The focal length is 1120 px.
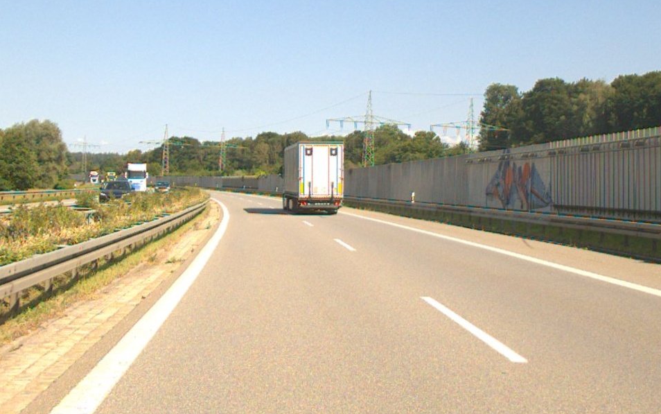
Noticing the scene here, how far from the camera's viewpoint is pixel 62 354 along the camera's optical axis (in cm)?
1031

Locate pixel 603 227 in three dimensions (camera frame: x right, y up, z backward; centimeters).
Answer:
(733, -53, -3030)

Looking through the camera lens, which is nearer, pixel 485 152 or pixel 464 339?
pixel 464 339

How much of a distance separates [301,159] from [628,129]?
3076 cm

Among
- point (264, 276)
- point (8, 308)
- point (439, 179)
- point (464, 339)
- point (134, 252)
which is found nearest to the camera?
point (464, 339)

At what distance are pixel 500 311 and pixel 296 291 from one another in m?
3.60

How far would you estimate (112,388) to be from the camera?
8.48 metres

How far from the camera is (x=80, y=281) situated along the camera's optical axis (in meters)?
15.7

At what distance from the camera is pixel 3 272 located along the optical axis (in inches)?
395

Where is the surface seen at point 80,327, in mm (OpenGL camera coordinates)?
(-2729, -1253, -12143)

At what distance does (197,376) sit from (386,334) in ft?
10.1

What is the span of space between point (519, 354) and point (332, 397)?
9.01ft

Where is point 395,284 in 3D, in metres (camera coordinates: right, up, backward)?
(1.02, -1.16, -17.62)

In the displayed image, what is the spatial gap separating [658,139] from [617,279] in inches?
513

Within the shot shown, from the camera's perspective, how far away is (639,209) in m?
32.5

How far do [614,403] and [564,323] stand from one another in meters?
4.95

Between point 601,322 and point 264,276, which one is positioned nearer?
point 601,322

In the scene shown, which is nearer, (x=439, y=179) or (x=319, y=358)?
(x=319, y=358)

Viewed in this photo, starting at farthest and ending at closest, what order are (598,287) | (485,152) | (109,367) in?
(485,152) > (598,287) > (109,367)

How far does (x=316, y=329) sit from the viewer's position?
12.1m

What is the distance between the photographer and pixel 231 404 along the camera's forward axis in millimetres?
7946

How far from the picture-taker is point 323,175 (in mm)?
62458

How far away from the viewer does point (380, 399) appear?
8.12 metres
